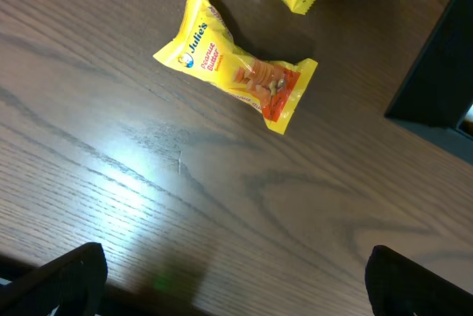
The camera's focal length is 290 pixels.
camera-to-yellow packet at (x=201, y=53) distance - 0.215 m
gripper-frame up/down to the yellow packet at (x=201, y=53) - 0.049 m up
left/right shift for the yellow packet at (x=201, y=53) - 0.024 m left
